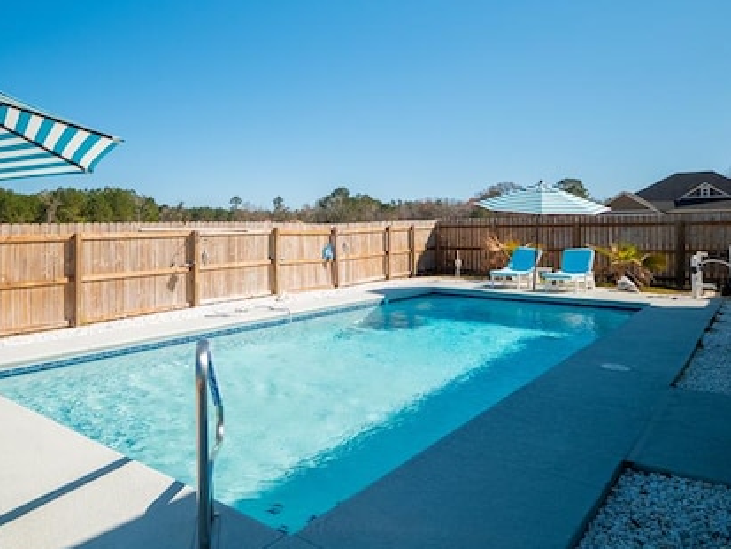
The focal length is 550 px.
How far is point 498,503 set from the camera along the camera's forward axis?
301cm

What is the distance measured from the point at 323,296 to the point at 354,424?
656cm

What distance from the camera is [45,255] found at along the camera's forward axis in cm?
778

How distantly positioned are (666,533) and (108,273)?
8.16 m

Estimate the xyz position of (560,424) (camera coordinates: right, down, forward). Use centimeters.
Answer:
(139, 106, 430)

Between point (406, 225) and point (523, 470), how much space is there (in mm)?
12510

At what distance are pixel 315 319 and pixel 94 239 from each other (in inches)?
163

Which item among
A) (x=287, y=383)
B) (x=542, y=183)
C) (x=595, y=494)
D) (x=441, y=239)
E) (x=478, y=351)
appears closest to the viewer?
(x=595, y=494)

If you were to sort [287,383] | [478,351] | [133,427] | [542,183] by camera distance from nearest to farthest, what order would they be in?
[133,427] → [287,383] → [478,351] → [542,183]

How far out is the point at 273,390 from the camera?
21.6ft

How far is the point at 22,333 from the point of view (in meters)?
7.60

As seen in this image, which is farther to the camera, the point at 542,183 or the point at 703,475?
the point at 542,183

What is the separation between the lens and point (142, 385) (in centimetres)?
640

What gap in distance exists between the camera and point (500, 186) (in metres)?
35.1

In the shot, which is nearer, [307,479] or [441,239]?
[307,479]

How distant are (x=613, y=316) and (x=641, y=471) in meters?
7.89

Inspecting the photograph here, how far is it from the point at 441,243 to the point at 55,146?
45.0ft

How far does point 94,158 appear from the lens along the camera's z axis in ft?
13.6

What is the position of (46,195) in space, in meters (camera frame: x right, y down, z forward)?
(-16.80, -4.13, 26.82)

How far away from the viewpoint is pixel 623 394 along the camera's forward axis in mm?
5129

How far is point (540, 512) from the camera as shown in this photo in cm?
293

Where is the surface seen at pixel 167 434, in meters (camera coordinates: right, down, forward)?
(-1.88, 1.50, 5.14)

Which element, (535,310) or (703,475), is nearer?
(703,475)
